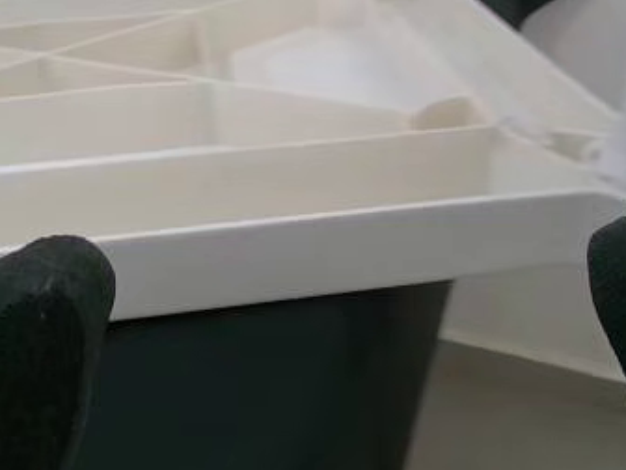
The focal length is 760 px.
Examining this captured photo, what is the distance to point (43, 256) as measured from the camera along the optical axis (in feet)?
0.291

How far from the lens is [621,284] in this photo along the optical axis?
9.3 centimetres

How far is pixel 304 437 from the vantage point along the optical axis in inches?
9.50

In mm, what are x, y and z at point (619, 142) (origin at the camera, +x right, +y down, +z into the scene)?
(119, -36, 291)

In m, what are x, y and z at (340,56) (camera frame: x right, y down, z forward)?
(0.016, -0.107, 0.443)

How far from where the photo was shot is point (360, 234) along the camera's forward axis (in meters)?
0.268

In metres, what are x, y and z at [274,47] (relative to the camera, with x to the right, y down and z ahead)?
(-0.024, -0.116, 0.456)

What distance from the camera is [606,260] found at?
3.83 inches

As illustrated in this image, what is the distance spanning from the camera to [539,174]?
0.975 feet

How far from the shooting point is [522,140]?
0.309 meters

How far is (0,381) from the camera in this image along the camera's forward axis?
0.072 meters

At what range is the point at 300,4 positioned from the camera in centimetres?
47.5

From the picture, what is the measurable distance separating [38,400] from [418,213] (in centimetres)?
20.2
